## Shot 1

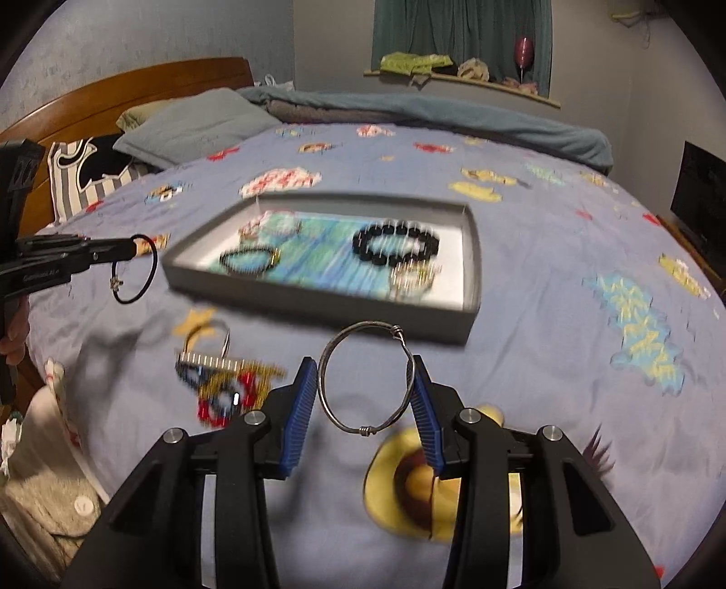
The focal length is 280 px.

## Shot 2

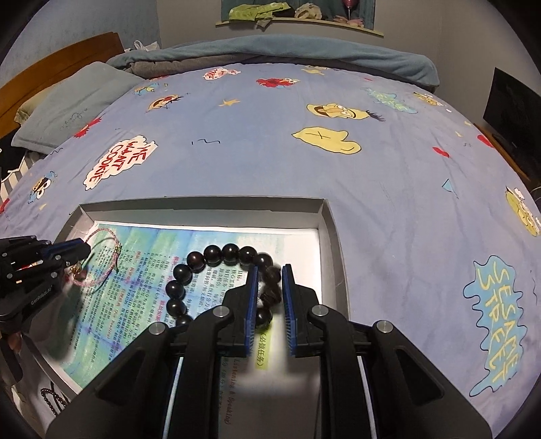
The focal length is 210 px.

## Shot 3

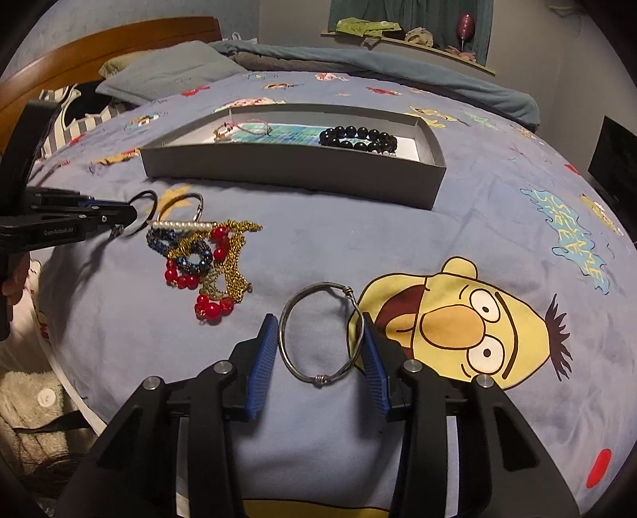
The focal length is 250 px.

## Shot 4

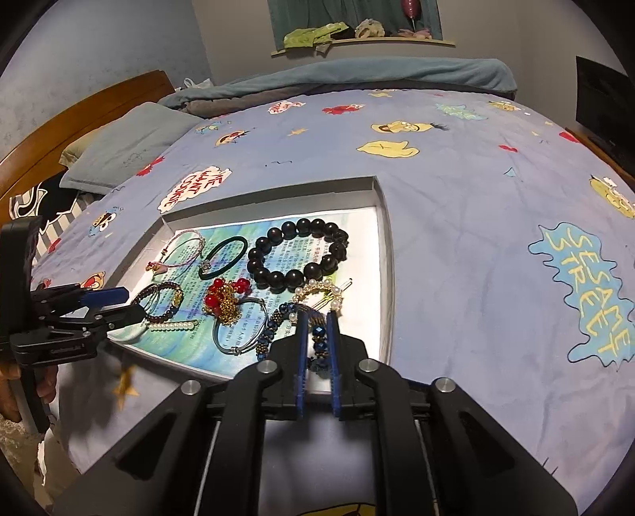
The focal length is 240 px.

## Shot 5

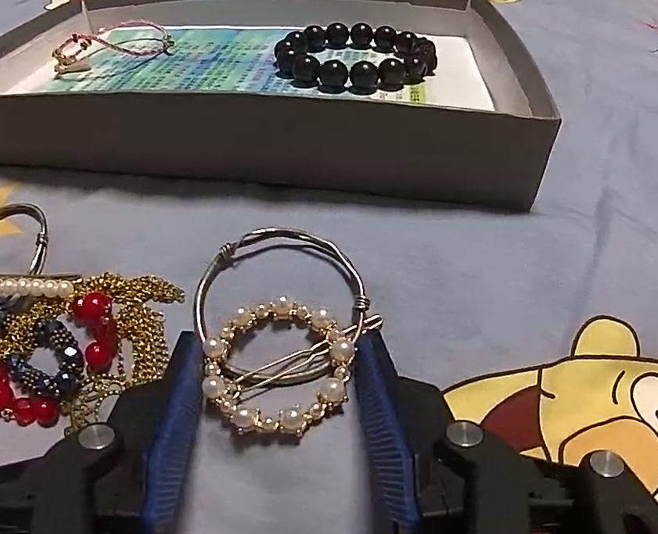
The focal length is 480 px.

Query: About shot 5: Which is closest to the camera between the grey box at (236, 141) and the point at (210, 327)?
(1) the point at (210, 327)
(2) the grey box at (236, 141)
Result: 1
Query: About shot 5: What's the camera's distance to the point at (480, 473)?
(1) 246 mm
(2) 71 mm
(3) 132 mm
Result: 2
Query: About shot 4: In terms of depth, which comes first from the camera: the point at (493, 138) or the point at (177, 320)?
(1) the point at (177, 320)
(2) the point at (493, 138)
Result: 1
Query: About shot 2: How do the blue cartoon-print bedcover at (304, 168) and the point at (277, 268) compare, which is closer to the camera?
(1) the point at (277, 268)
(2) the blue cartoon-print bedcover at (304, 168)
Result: 1
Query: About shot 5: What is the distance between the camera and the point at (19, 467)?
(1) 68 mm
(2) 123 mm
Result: 1
